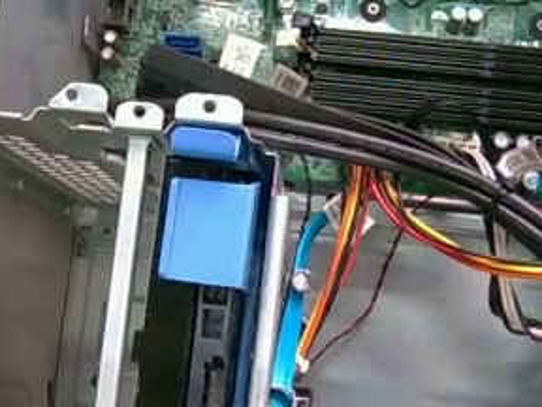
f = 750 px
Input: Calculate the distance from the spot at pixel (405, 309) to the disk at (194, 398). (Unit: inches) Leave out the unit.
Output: 6.8
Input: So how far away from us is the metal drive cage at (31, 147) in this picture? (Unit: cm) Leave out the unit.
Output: 23.7
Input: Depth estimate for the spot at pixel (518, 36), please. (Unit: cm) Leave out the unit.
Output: 34.1
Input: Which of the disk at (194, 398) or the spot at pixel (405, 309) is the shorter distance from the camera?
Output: disk at (194, 398)
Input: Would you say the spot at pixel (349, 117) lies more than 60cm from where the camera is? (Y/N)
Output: N
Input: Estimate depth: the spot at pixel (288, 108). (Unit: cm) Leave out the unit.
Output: 26.7
